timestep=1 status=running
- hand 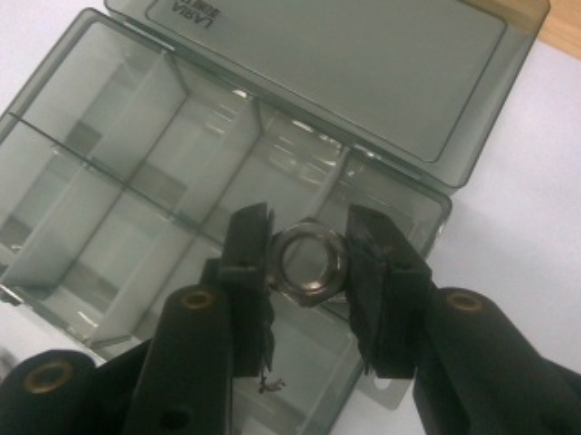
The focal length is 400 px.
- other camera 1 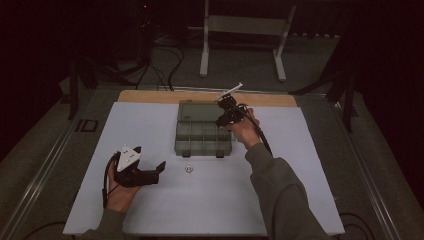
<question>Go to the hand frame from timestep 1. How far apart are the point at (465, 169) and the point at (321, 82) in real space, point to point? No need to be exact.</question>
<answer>Approx. 9 centimeters</answer>
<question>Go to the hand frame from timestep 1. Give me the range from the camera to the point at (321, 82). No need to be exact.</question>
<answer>Approx. 22 centimeters</answer>
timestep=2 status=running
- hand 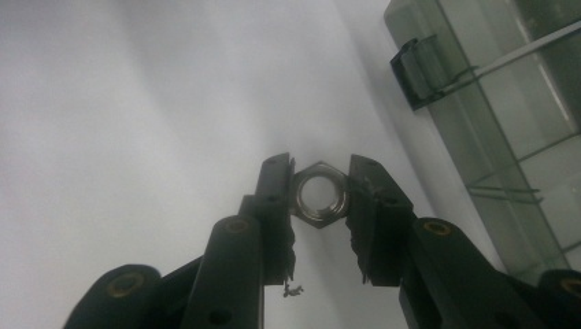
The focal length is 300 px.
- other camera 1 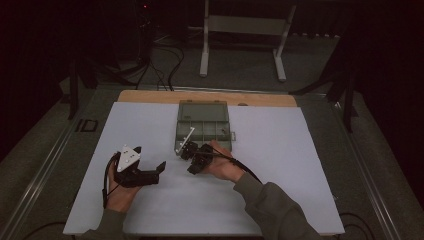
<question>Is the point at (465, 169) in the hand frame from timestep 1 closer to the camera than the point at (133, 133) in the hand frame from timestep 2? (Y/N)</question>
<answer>N</answer>
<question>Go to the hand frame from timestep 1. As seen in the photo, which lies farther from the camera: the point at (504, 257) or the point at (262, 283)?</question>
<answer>The point at (504, 257)</answer>
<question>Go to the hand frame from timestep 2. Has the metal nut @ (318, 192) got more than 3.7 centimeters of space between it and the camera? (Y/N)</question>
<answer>Y</answer>
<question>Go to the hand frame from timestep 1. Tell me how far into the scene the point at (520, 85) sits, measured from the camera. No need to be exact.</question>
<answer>Approx. 22 centimeters</answer>
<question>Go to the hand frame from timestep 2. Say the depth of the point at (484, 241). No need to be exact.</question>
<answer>Approx. 14 centimeters</answer>
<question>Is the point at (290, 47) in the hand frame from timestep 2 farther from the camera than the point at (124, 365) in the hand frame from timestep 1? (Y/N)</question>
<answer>Y</answer>
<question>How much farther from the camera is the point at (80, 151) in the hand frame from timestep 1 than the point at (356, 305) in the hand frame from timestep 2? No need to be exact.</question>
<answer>7 centimeters</answer>
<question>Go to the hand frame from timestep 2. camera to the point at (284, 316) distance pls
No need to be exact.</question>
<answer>Approx. 14 centimeters</answer>
